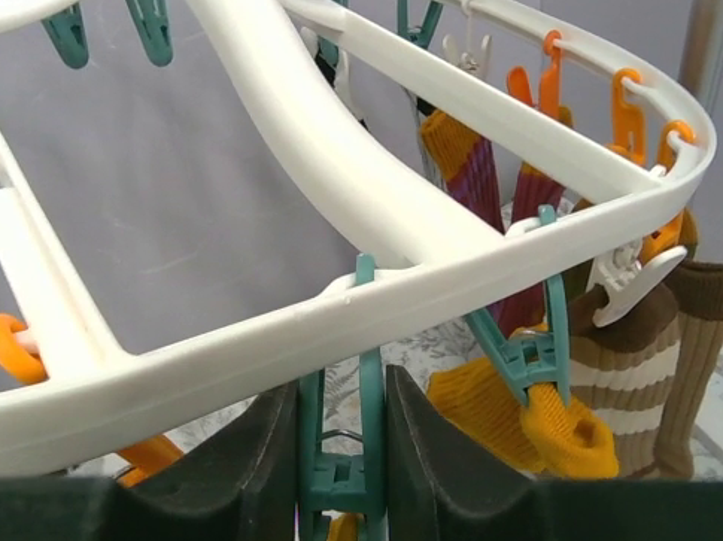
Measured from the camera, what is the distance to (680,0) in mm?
502

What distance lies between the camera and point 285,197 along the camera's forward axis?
2.015 ft

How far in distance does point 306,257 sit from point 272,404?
0.562m

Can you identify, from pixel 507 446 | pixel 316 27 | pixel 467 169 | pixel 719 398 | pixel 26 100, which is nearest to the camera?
pixel 507 446

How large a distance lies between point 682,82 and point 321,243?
0.412 meters

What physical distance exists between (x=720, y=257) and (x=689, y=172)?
1.608 ft

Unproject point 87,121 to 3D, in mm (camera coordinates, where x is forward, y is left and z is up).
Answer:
(480, 225, 122)

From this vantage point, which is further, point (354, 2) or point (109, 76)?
point (354, 2)

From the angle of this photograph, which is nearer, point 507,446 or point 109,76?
point 507,446

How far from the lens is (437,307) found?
116 mm

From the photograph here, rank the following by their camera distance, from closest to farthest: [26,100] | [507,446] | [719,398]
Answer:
1. [507,446]
2. [26,100]
3. [719,398]

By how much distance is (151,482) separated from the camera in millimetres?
75

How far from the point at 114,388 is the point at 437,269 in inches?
2.38

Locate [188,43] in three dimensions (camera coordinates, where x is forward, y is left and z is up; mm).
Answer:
(487, 142, 186)

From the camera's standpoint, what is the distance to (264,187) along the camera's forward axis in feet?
1.951

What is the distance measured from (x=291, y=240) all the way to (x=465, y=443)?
1.854 ft

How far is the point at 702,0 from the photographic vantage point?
0.968 feet

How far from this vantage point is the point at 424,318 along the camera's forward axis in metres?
0.115

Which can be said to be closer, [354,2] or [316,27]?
[316,27]

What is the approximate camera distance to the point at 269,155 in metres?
0.579

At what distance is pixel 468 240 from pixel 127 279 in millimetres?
519

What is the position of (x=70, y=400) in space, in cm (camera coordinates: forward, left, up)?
(7.8, 4.0, -1.8)

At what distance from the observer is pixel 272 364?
96 millimetres
